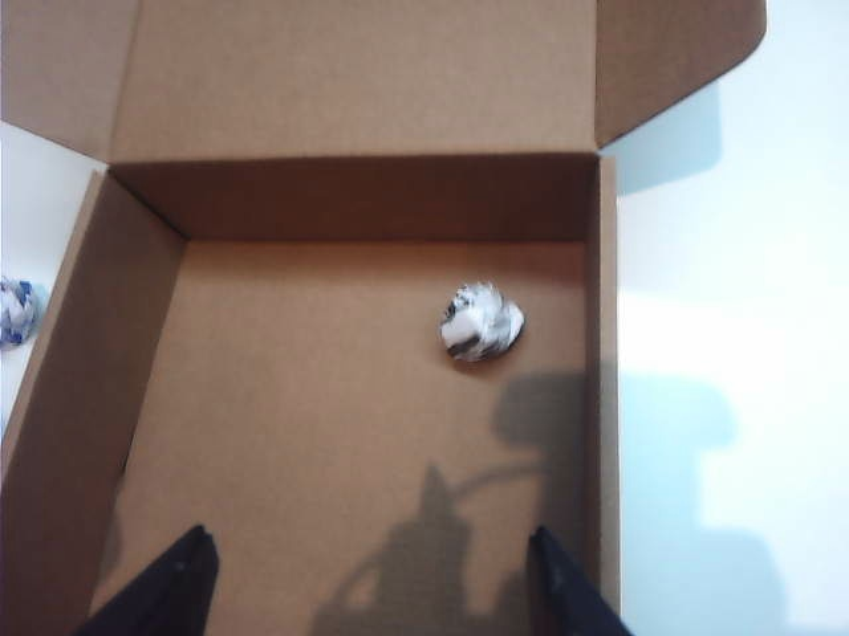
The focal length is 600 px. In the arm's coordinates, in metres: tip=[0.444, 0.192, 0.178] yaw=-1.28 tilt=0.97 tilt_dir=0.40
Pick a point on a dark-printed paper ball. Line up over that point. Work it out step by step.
Dark-printed paper ball: at (480, 322)
Spot straight below the gripper: (470, 568)
Offset right in the image ≈ 0.007 m
Offset up in the image ≈ 0.087 m
Image right, in the arm's axes = (cos(yaw), sin(yaw)) = (cos(-1.28), sin(-1.28)) = (0.287, -0.958)
Image up, in the arm's axes = (-sin(yaw), cos(yaw)) = (0.958, 0.287)
Move = offset right × image right + offset up × image up = 0.007 × (0.287, -0.958) + 0.087 × (0.958, 0.287) = (0.085, 0.018) m
Target = tip + move = (0.444, 0.192) + (0.085, 0.018) = (0.529, 0.210) m
Length of the move = √(0.085² + 0.018²) = 0.087 m
Lined up before moving (within 0.02 m)? 0.087 ≥ 0.02, so no
